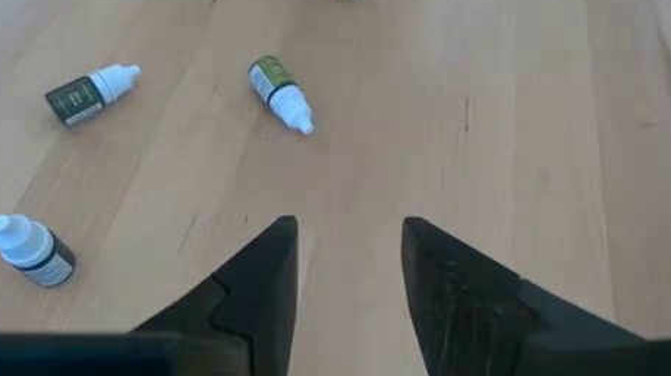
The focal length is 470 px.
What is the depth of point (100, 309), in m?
0.20
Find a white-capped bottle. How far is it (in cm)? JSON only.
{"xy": [271, 79], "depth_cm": 24.7}
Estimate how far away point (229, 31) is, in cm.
28.4
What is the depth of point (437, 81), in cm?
27.4
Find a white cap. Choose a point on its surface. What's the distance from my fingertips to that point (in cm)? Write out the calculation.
Where the fingertips would meet: at (349, 253), depth ≈ 10.9 cm
White cap: at (116, 76), depth ≈ 24.5 cm
Forward = object depth − fingertip depth = 24.5 − 10.9 = 13.6 cm
Right of the fingertips ≈ -10.8 cm
Down from the fingertips ≈ -6.8 cm
Total distance = √(forward² + right² + down²) = √(13.6² + (-10.8)² + (-6.8)²) = 18.7 cm
